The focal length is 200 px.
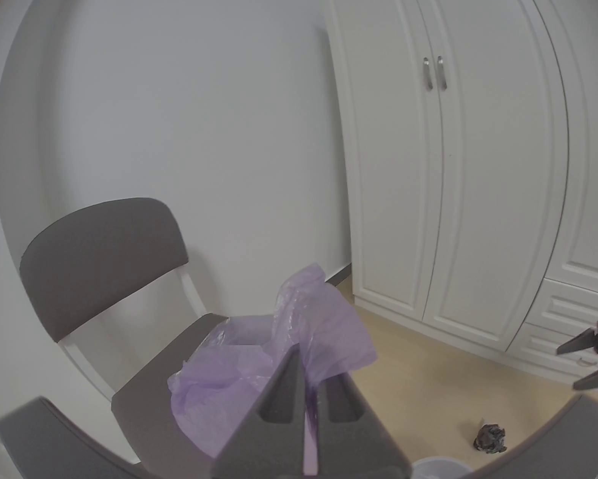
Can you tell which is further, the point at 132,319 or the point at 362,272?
the point at 362,272

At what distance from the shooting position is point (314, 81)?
33.82 inches

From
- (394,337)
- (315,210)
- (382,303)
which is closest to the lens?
(394,337)

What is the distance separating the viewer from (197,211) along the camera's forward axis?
2.120 feet

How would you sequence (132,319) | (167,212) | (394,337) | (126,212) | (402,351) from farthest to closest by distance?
1. (394,337)
2. (402,351)
3. (132,319)
4. (167,212)
5. (126,212)

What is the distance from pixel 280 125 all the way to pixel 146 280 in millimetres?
770

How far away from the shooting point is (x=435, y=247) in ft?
2.072

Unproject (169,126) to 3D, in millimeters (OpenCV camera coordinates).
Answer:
(-425, -368, 522)

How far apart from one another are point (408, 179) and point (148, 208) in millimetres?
798

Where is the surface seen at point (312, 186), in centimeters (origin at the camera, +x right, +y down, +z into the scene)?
(6.7, -26.9, 98.4)

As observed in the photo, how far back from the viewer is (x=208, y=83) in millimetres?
558

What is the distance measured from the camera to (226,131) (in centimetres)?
65.5

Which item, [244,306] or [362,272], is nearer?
[244,306]

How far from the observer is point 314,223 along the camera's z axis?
104.2 cm

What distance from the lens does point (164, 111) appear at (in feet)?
1.632

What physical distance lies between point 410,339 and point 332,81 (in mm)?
1420

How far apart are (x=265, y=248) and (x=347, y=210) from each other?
0.614 metres

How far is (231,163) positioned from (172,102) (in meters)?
0.303

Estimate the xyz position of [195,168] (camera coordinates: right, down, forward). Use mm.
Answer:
(-358, -245, 613)

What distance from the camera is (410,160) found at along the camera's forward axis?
60.1 cm

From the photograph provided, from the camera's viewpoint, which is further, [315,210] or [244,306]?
[315,210]

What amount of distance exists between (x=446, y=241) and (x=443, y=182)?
8.19 inches

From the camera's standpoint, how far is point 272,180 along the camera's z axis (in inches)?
32.56
